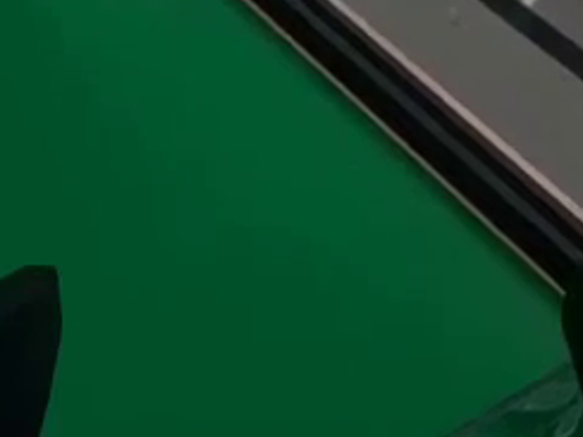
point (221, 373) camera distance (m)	0.315
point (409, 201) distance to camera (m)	0.369
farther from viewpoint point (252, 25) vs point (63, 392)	point (252, 25)
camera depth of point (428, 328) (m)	0.339
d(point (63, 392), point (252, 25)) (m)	0.215
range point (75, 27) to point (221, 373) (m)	0.199
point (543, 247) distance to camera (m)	0.359
